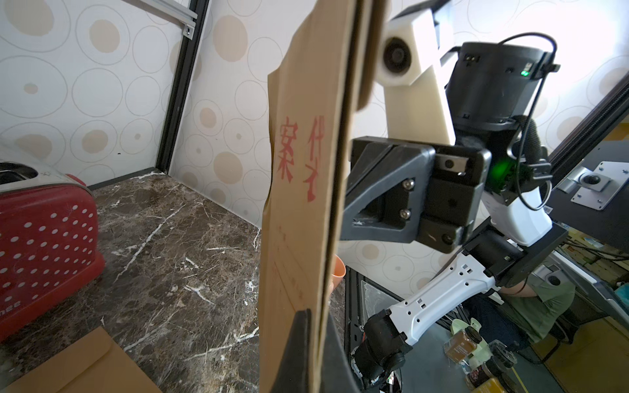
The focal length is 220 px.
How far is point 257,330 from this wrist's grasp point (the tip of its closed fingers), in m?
0.431

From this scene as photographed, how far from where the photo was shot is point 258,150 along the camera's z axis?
0.714 m

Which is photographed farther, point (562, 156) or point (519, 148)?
point (562, 156)

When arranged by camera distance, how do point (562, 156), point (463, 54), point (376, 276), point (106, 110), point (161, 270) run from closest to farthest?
point (463, 54), point (161, 270), point (106, 110), point (562, 156), point (376, 276)

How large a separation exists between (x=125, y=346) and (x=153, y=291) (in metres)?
0.094

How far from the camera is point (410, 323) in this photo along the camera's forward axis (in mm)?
429

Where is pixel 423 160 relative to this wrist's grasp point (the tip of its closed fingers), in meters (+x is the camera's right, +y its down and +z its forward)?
(0.073, -0.073, 0.049)

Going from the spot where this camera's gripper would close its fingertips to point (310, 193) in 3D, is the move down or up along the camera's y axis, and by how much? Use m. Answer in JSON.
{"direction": "up", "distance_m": 0.051}

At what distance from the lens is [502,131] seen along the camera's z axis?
19.6cm

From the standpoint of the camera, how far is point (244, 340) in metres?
0.429

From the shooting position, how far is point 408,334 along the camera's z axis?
16.74 inches

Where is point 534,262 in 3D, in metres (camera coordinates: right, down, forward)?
(0.377, 0.104, 0.371)

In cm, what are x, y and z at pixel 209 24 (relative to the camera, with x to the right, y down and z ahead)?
(-29.0, -45.8, 62.2)

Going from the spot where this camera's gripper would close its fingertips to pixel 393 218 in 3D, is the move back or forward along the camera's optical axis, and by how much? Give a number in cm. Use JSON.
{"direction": "forward", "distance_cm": 6.6}

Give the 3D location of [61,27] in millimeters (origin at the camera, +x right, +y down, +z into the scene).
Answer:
(-438, -279, 384)

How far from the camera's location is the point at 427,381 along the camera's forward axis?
0.559 metres

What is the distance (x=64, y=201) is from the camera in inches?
11.21

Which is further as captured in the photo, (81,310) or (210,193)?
(210,193)

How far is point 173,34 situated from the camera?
0.587 m

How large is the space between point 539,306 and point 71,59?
209.2cm

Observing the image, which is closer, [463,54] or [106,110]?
[463,54]

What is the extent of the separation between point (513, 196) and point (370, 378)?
17.18 inches

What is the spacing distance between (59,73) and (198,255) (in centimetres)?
42.1

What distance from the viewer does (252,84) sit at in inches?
25.68

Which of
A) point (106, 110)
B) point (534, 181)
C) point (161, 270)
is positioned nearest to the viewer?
point (534, 181)

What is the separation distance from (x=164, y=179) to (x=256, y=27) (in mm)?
503

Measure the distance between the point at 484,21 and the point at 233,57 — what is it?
644 millimetres
